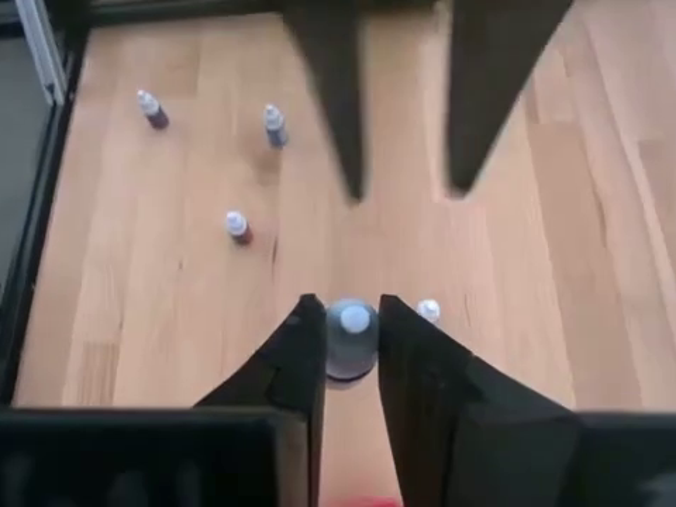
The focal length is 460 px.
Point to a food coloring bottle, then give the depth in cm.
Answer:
(349,338), 9.7 cm

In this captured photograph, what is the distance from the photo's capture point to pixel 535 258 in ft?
1.323

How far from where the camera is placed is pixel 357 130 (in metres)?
0.125

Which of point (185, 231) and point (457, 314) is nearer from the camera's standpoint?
point (457, 314)

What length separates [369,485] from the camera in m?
0.349

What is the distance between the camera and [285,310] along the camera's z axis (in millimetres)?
397

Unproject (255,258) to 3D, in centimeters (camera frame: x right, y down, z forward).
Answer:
(-7.6, 0.5, 41.4)

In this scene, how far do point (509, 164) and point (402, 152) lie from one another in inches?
3.88

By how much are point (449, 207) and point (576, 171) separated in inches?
4.75

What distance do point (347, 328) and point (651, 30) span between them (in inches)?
21.59

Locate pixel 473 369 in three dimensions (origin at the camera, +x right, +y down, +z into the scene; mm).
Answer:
(21, 18, 73)

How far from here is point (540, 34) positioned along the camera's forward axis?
11.9cm

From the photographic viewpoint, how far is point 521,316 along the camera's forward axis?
38.7 centimetres

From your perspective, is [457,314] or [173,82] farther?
[173,82]

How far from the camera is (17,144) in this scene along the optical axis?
1.494 metres

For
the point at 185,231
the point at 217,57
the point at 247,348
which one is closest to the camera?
the point at 247,348

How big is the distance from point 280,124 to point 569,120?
0.275 meters

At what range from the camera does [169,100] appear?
479 mm
